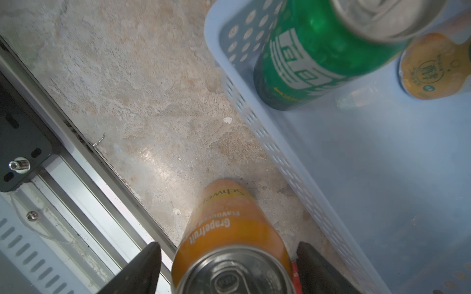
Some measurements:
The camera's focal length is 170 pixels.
which direction should the robot hand go, and how much, to face the upright yellow-orange can @ <229, 223> straight on
Use centimeters.

Adjust 0.0 cm left and 1.9 cm up.

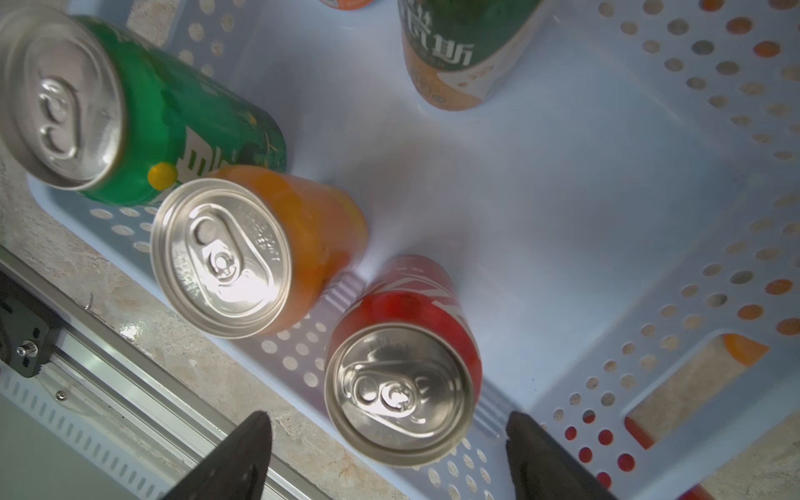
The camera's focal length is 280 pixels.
which direction should the robot hand go, and how much, to face the red can @ <402, 363> straight on
Use centimeters.

Adjust 0.4 cm right and 1.3 cm up.

